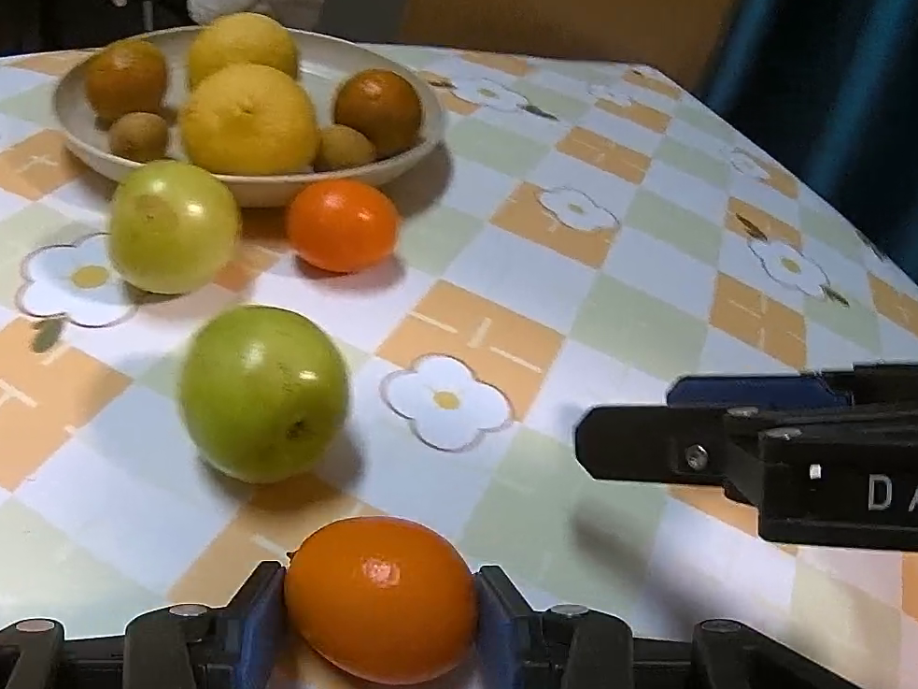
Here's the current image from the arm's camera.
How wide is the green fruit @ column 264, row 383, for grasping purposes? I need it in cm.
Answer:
Roughly 4.4 cm.
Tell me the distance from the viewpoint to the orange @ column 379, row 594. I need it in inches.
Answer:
It's 5.5 in away.
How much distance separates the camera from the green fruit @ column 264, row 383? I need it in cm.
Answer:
It's about 17.0 cm away.
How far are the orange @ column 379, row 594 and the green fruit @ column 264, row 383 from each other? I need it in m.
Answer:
roughly 0.060 m
